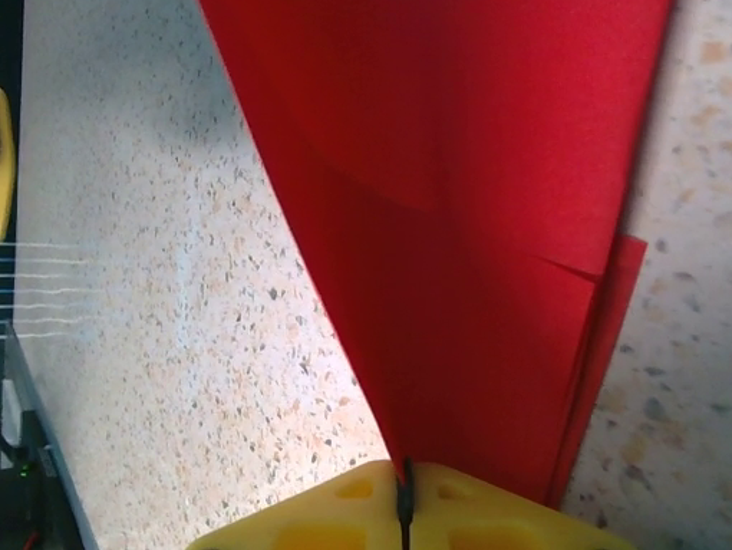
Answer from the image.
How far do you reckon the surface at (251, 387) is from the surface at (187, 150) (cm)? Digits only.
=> 9.5
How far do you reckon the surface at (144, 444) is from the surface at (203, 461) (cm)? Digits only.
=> 6.9
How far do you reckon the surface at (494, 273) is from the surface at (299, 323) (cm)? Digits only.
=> 6.9
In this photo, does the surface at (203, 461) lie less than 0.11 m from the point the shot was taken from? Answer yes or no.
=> no
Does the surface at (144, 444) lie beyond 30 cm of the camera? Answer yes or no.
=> no
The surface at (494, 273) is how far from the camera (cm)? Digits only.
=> 8.8
